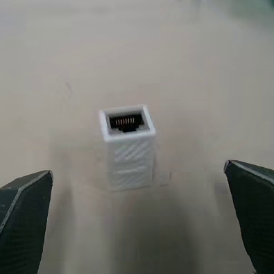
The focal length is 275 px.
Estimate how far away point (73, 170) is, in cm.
12.3
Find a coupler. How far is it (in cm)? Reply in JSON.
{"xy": [128, 143], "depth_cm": 9.7}
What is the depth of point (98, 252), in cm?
10.1
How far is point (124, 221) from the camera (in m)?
0.109
